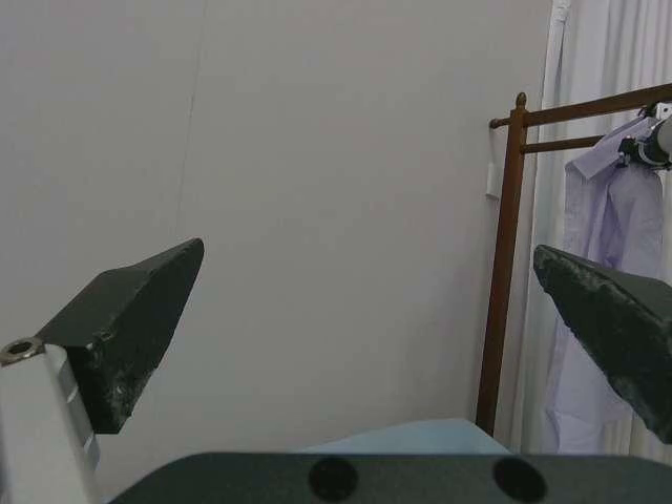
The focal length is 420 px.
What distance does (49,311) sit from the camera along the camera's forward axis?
18.06 inches

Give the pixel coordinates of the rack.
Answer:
(507, 264)
